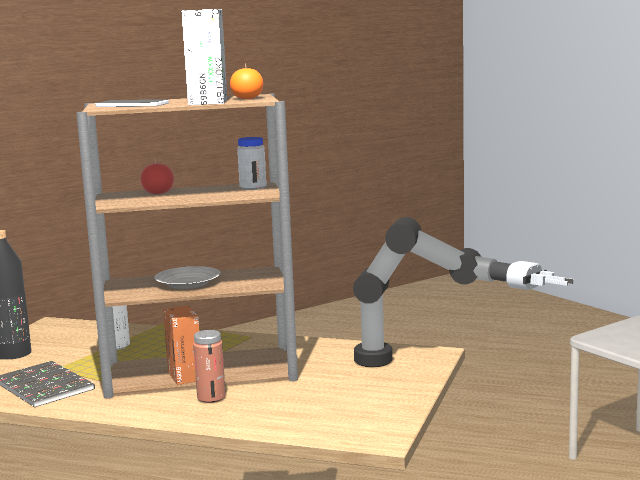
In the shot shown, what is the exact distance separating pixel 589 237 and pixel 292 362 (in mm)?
3449

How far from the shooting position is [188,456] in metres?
3.701

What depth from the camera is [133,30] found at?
4.616m

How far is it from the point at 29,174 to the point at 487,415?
7.544 ft

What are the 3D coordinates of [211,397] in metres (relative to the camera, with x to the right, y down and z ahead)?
(-0.229, 0.332, 2.055)

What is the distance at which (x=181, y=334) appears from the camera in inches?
83.68

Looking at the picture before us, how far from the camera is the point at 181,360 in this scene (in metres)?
2.138

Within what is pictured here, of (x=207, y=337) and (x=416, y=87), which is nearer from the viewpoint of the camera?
(x=207, y=337)

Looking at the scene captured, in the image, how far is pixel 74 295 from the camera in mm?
4674

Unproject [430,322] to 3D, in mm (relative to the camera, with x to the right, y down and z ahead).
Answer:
(583, 435, 5144)

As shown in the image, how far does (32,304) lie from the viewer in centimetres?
456.3

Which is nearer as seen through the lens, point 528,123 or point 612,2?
point 612,2

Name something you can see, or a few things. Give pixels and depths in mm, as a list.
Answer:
- book (44, 383): 2175 mm

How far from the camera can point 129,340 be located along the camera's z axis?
2431 mm

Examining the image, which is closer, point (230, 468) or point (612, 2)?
point (230, 468)

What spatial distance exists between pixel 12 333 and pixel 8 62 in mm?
2284

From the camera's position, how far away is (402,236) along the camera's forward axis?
2141 mm

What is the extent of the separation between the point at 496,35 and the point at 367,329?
3.717 m
